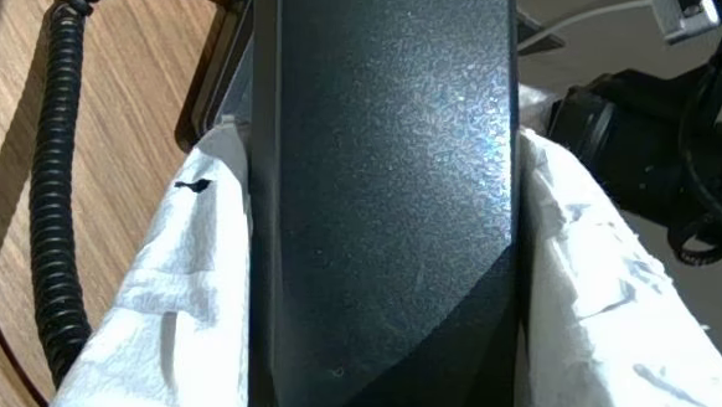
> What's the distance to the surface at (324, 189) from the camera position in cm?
Approximately 9.9 cm
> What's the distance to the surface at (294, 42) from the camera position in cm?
Approximately 10.1 cm
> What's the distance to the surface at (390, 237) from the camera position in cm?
Approximately 10.0 cm
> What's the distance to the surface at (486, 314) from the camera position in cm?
Approximately 10.0 cm
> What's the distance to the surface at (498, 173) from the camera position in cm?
Approximately 10.1 cm
